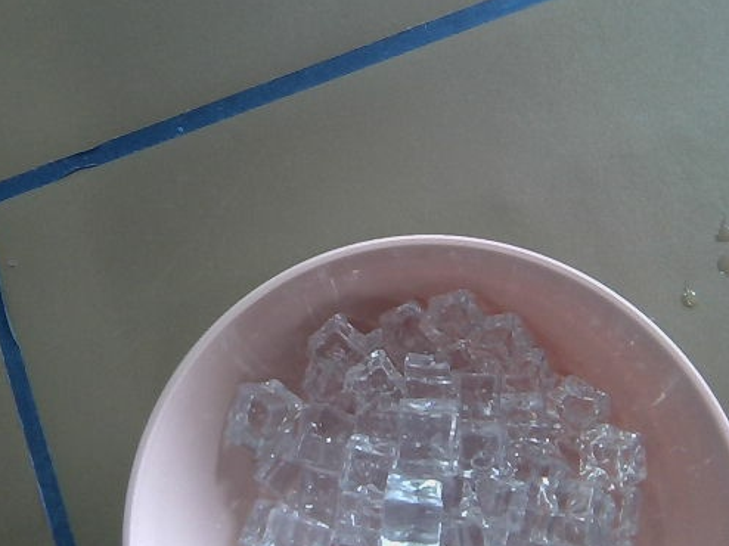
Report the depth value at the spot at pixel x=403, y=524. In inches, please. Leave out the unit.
10.4
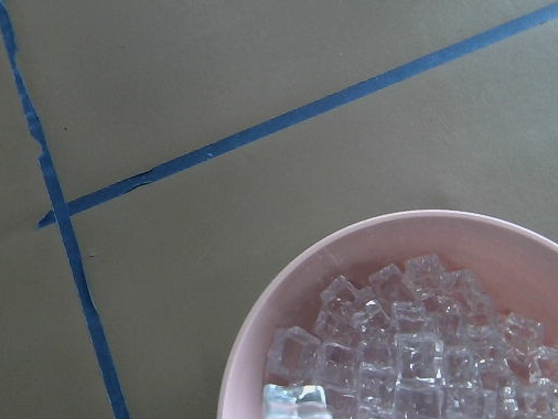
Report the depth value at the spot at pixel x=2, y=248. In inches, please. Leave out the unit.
14.0
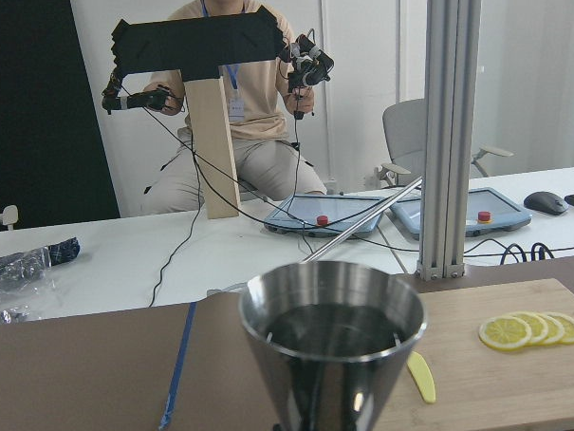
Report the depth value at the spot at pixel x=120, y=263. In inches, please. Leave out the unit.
43.0
